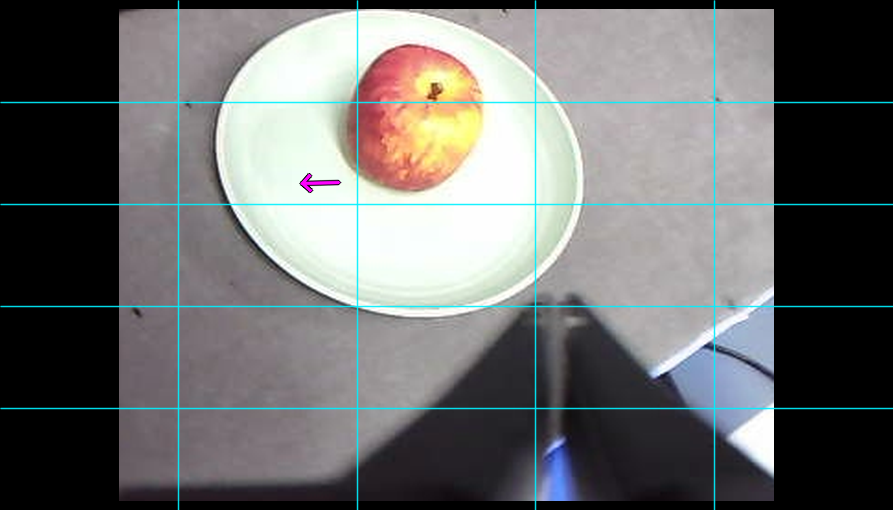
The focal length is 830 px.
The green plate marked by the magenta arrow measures 7.9 inches across.
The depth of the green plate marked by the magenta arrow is 17.8 inches.
